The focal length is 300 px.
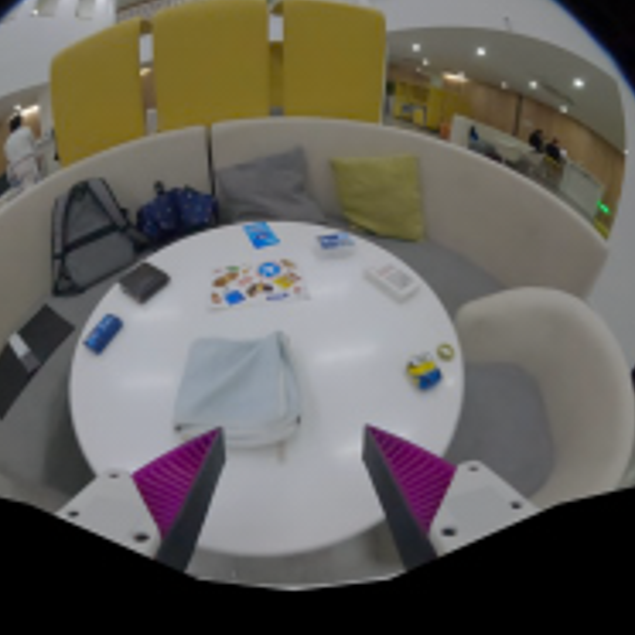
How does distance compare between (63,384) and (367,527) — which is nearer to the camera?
(367,527)

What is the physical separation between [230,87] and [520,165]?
6.259 meters

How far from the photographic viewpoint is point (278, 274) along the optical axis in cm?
68.5

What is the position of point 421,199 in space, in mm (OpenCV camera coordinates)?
(507, -560, 1294)

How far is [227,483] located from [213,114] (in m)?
1.490

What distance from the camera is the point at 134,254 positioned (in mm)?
1095

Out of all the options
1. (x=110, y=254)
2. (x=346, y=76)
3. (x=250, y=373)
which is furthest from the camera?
(x=346, y=76)

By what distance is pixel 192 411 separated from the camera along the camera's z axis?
415 mm

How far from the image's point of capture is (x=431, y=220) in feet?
4.299

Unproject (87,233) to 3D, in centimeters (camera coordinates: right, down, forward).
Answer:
(-95.9, -35.9, 93.9)

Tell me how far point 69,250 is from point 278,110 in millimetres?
1225

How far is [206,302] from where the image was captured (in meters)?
0.613

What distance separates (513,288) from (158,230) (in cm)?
157.6

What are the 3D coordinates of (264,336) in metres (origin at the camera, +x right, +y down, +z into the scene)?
(-0.099, 0.035, 0.558)

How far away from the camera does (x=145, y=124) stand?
1062mm

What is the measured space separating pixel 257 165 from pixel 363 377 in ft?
3.612

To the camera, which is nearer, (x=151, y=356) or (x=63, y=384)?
(x=151, y=356)

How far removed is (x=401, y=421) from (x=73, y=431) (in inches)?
34.46

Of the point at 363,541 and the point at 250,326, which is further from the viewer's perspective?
the point at 363,541

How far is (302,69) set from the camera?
3.627 feet

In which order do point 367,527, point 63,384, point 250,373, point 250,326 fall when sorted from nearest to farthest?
1. point 367,527
2. point 250,373
3. point 250,326
4. point 63,384

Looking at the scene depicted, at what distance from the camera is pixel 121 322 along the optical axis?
541 millimetres

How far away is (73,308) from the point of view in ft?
2.880
